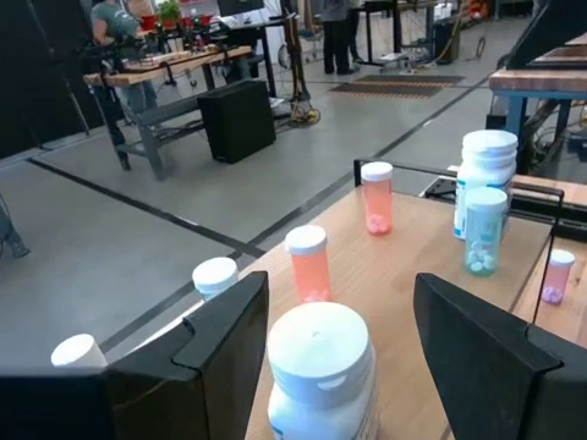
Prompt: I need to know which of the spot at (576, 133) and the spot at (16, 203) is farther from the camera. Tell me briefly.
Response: The spot at (16, 203) sits farther back.

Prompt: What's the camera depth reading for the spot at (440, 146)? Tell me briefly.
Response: That's 9.9 feet.

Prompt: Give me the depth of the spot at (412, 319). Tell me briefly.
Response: 0.8 feet from the camera.

